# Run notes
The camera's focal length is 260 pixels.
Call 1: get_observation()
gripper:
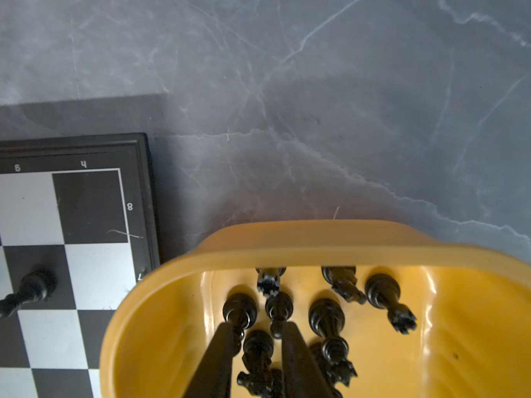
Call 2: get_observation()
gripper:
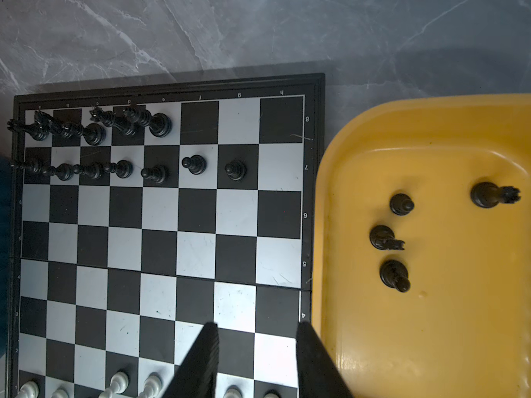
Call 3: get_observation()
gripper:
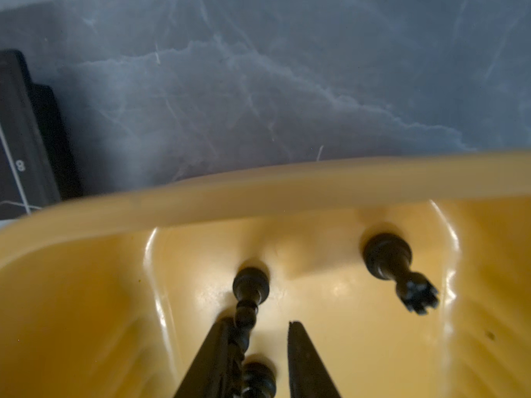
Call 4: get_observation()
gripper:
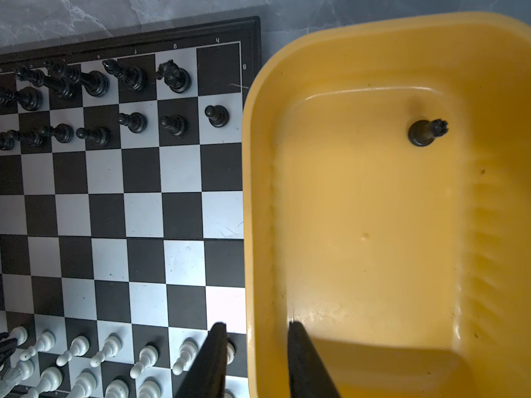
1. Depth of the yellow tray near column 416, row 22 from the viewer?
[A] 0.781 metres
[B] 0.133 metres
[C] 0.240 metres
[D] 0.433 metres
[B] 0.133 metres
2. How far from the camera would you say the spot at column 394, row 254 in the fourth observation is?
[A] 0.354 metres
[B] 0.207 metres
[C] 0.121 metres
[B] 0.207 metres
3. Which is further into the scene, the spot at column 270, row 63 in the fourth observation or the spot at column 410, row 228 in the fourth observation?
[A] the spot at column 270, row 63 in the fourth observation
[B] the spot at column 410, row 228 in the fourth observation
[B] the spot at column 410, row 228 in the fourth observation
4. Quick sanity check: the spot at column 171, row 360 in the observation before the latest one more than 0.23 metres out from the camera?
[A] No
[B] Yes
[A] No
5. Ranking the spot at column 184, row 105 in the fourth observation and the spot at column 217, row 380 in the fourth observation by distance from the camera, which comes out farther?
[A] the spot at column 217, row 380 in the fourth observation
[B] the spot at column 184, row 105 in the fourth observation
[B] the spot at column 184, row 105 in the fourth observation
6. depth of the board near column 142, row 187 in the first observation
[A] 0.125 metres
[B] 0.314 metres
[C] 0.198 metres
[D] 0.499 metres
[A] 0.125 metres
